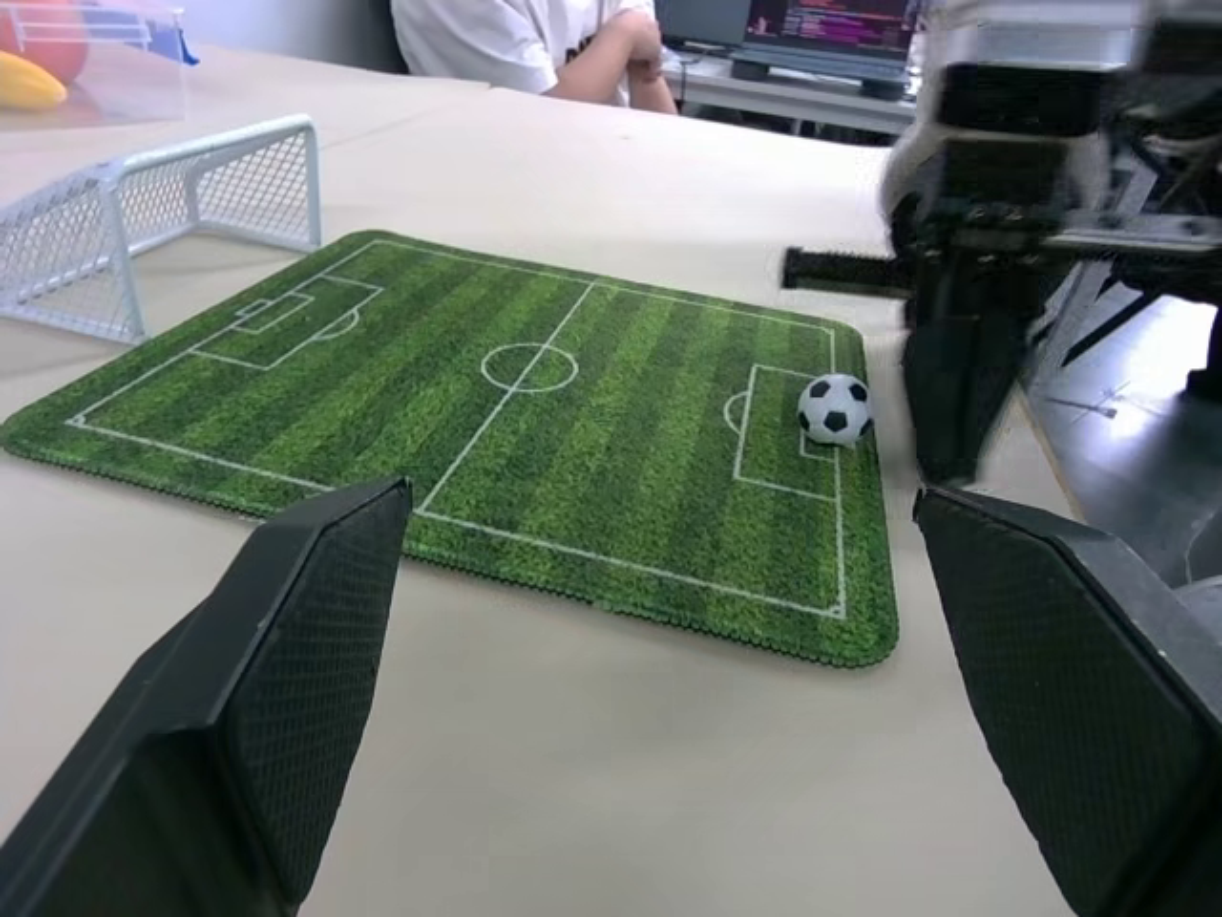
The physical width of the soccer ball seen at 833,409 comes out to 2.2 cm.
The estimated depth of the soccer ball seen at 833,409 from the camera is 23.5 cm.
